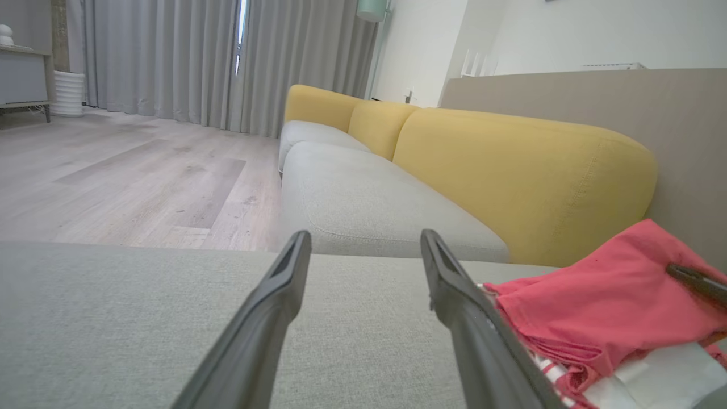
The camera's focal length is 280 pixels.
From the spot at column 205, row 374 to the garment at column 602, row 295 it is 34.6 centimetres.
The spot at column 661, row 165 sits 71.3 centimetres from the camera.
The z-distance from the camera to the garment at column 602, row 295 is 26.6 centimetres.
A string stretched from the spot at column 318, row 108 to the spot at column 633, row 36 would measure 219.2 centimetres.
